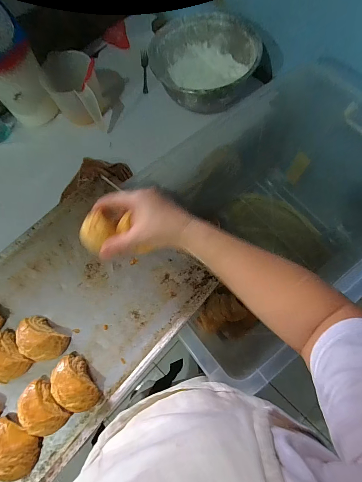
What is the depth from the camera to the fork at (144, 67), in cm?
90.1
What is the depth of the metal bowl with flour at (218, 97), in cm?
78.3
